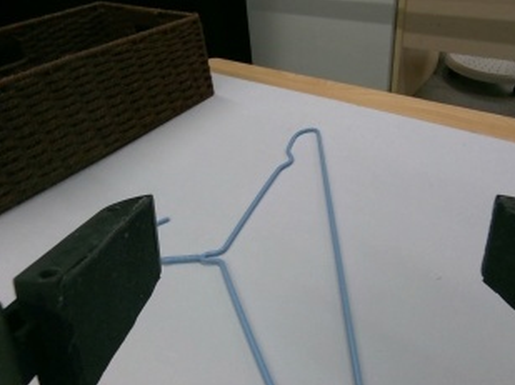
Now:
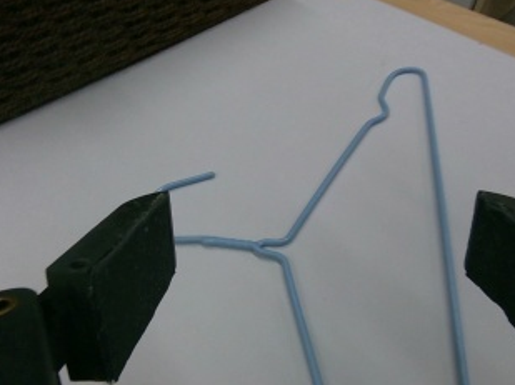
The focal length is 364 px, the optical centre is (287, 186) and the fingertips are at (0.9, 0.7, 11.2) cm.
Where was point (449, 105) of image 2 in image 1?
[336, 149]
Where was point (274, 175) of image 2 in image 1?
[212, 212]
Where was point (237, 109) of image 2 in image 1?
[183, 174]
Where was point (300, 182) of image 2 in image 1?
[232, 213]
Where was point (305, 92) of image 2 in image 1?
[233, 156]
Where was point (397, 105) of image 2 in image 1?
[299, 154]
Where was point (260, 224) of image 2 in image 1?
[204, 243]
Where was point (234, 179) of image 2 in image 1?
[183, 218]
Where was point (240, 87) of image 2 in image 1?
[185, 160]
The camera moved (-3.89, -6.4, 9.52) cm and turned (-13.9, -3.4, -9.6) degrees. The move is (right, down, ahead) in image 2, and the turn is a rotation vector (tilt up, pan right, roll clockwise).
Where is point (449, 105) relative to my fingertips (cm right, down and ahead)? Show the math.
In image 1: (336, 149)
Lens distortion: small
Corrected for the turn = (336, 149) rotated by (13.9, 3.4, 9.6) degrees = (375, 67)
Disparity in x = 375 - 449 = -74 px
Pixels from centre = 375 - 287 = 88 px
Depth = (focal length × move right - pixels from centre × move ahead) / disparity = (364 × (-3.89) - 88 × 9.52) / (-74) = (-1415.96 - 837.76) / (-74) = -2253.72 / (-74) = 30.5 cm
Right of the camera = (x - centre x) × depth / focal length = (449 - 287) × 30.5 / 364 = 13.6 cm
Down from the camera = (y - centre y) × depth / focal length = (105 - 186) × 30.5 / 364 = -6.8 cm
From the fingertips = (right, down, depth) - fingertips = (13.6, -6.8, 30.5) - (0.9, 0.7, 11.2) = (12.7, -7.5, 19.3) cm
Between the fingers? no
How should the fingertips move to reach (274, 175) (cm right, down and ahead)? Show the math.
In image 1: (212, 212)
Lens distortion: small
Corrected for the turn = (212, 212) rotated by (13.9, 3.4, 9.6) degrees = (237, 112)
Disparity in y = 112 - 175 = -63 px
Pixels from centre = 112 - 186 = -74 px
Depth = (focal length × move down - pixels from centre × move ahead) / disparity = (364 × (-6.4) - (-74) × 9.52) / (-63) = (-2329.6 - (-704.48)) / (-63) = -1625.12 / (-63) = 25.8 cm
Right of the camera = (x - centre x) × depth / focal length = (274 - 287) × 25.8 / 364 = -0.9 cm
Down from the camera = (y - centre y) × depth / focal length = (175 - 186) × 25.8 / 364 = -0.8 cm
From the fingertips = (right, down, depth) - fingertips = (-0.9, -0.8, 25.8) - (0.9, 0.7, 11.2) = (-1.8, -1.5, 14.6) cm
Between the fingers? no
